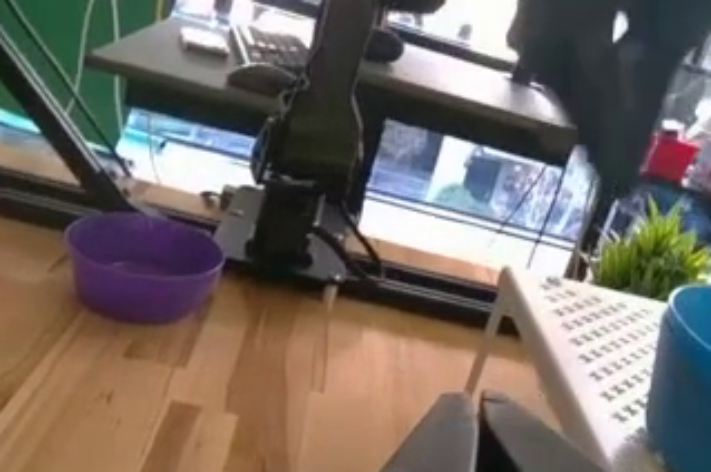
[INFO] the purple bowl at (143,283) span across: 11.2cm.
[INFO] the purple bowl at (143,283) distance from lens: 52.8cm.
